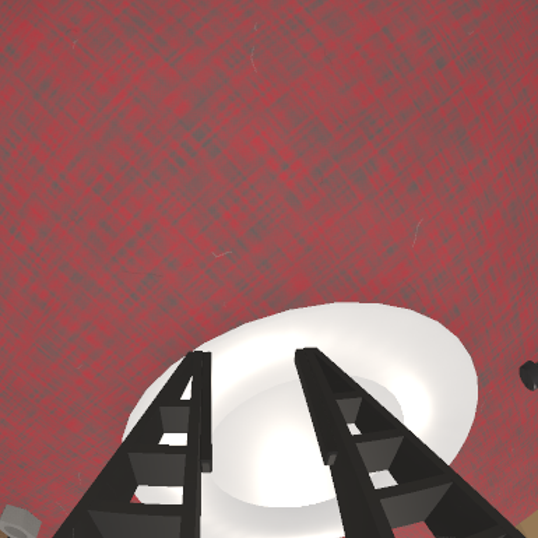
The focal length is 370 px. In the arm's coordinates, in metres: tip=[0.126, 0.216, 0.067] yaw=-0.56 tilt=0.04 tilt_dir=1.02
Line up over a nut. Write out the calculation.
Nut: at (20, 521)
Where the gripper would land: (240, 280)
Offset right in the image ~ -0.165 m
Offset up in the image ~ -0.191 m
Image right, in the arm's axes = (cos(yaw), sin(yaw)) = (cos(-0.56), sin(-0.56)) = (0.847, -0.531)
Image up, in the arm's axes = (-sin(yaw), cos(yaw)) = (0.531, 0.847)
Move = offset right * image right + offset up * image up = -0.165 * (0.847, -0.531) + (-0.191) * (0.531, 0.847) = (-0.241, -0.074) m
Target = tip + move = (0.126, 0.216) + (-0.241, -0.074) = (-0.115, 0.142) m
Distance to move = sqrt((-0.241)**2 + (-0.074)**2) = 0.252 m
Already lined up (within 0.02 m)? 0.252 >= 0.02, so no
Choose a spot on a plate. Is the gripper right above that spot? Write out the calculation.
Plate: at (275, 429)
Where the gripper would land: (240, 280)
Offset right in the image ~ 0.020 m
Offset up in the image ~ -0.082 m
Image right, in the arm's axes = (cos(yaw), sin(yaw)) = (cos(-0.56), sin(-0.56)) = (0.847, -0.531)
Image up, in the arm's axes = (-sin(yaw), cos(yaw)) = (0.531, 0.847)
Move = offset right * image right + offset up * image up = 0.020 * (0.847, -0.531) + (-0.082) * (0.531, 0.847) = (-0.027, -0.080) m
Target = tip + move = (0.126, 0.216) + (-0.027, -0.080) = (0.099, 0.136) m
Distance to move = sqrt((-0.027)**2 + (-0.080)**2) = 0.084 m
Lined up (within 0.02 m)? 0.084 >= 0.02, so no
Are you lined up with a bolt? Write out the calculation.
Bolt: at (535, 371)
Where the gripper would land: (240, 280)
Offset right in the image ~ 0.182 m
Offset up in the image ~ -0.057 m
Image right, in the arm's axes = (cos(yaw), sin(yaw)) = (cos(-0.56), sin(-0.56)) = (0.847, -0.531)
Image up, in the arm's axes = (-sin(yaw), cos(yaw)) = (0.531, 0.847)
Move = offset right * image right + offset up * image up = 0.182 * (0.847, -0.531) + (-0.057) * (0.531, 0.847) = (0.124, -0.145) m
Target = tip + move = (0.126, 0.216) + (0.124, -0.145) = (0.250, 0.071) m
Distance to move = sqrt(0.124**2 + (-0.145)**2) = 0.191 m
Lined up (within 0.02 m)? 0.191 >= 0.02, so no
